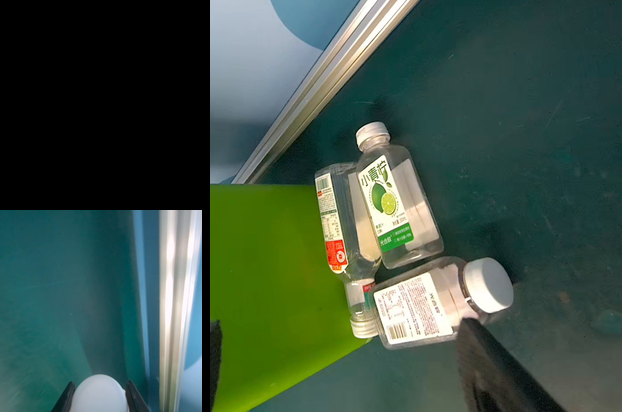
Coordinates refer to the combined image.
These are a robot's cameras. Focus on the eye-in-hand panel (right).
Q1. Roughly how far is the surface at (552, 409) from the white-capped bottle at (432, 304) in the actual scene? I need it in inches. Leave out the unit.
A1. 9.6

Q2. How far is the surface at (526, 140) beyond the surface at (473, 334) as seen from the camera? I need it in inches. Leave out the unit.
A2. 7.5

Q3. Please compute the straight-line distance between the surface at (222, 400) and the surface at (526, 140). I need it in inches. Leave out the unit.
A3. 13.9

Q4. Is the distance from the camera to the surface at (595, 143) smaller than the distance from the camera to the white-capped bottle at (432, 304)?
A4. Yes.

